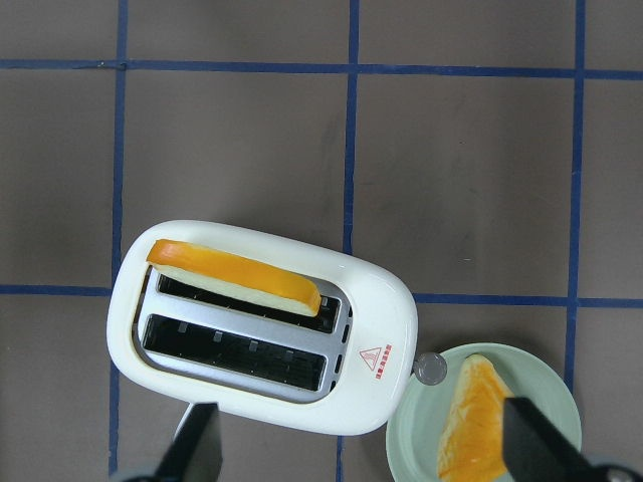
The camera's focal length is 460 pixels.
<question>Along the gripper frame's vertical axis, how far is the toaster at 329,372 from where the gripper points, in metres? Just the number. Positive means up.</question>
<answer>-0.052</answer>
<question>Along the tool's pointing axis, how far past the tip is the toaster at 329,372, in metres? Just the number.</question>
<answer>0.170</answer>
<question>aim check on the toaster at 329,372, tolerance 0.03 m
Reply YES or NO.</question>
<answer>NO</answer>
